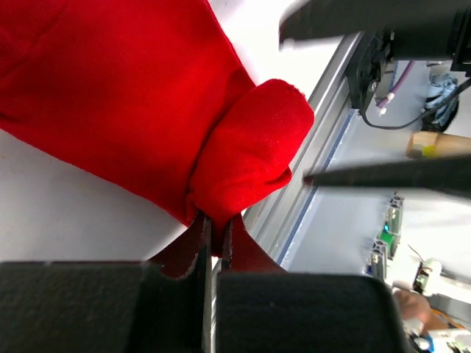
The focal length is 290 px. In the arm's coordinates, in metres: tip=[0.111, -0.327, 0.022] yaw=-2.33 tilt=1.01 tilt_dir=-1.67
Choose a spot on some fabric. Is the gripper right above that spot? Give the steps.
Fabric: at (135, 91)
Spot straight below the gripper: (211, 208)
Gap right in the picture: about -0.039 m
Gap up in the picture: about 0.062 m
Picture right, in the arm's axes = (cos(yaw), sin(yaw)) = (cos(-2.33), sin(-2.33)) = (-0.688, -0.725)
Picture up, in the arm's axes = (-sin(yaw), cos(yaw)) = (0.725, -0.688)
Move = gap right * picture right + gap up * picture up = -0.039 * (-0.688, -0.725) + 0.062 * (0.725, -0.688) = (0.072, -0.014) m
Target = tip + move = (0.111, -0.327) + (0.072, -0.014) = (0.183, -0.341) m
Distance to move = sqrt(0.072^2 + (-0.014)^2) = 0.073 m
Lined up (within 0.02 m)? 0.073 >= 0.02, so no
